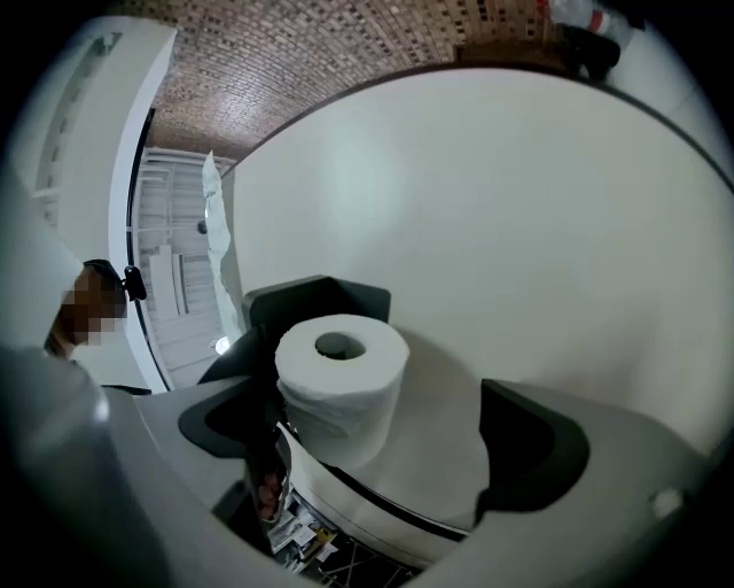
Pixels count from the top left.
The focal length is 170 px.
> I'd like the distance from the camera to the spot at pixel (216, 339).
Estimated at 328.0 centimetres.
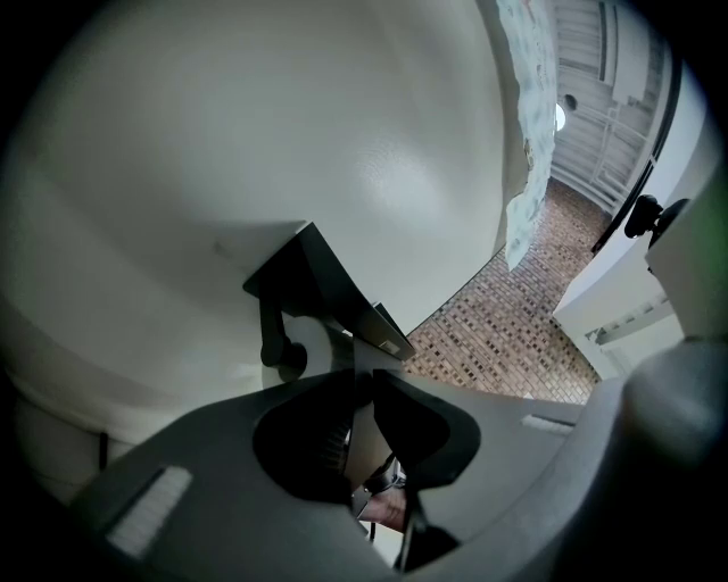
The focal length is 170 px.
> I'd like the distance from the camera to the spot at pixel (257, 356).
Estimated at 22.1 centimetres.
